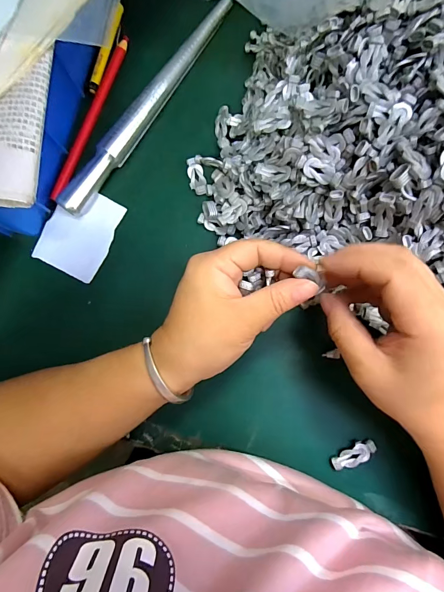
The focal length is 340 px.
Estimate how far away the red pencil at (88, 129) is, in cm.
30.3
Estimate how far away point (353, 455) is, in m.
0.267
